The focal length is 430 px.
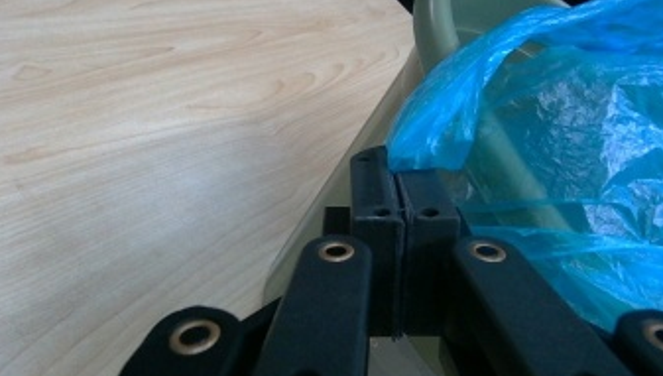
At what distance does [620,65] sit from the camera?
5.16 inches

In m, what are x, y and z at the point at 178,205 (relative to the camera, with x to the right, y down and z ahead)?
(-0.095, 0.011, 0.268)

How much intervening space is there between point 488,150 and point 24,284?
0.22 metres

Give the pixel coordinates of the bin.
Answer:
(453, 14)

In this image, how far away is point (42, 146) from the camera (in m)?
0.25

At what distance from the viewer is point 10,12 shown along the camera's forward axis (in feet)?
0.93

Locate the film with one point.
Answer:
(439,130)

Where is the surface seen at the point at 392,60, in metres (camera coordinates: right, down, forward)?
(0.074, -0.154, 0.504)

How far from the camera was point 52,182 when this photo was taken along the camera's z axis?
0.24 meters

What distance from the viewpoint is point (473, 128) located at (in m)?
0.11

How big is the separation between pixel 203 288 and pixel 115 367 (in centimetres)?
5.7

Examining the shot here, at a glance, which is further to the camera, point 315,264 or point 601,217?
point 601,217

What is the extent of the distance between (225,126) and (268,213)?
7.6 centimetres

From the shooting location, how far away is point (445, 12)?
12.3 cm

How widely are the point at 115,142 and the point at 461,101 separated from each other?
234 millimetres

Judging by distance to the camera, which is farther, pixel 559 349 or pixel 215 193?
pixel 215 193

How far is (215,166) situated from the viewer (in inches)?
11.72

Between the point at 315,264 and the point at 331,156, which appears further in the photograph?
the point at 331,156

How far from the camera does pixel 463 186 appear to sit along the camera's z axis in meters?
0.12
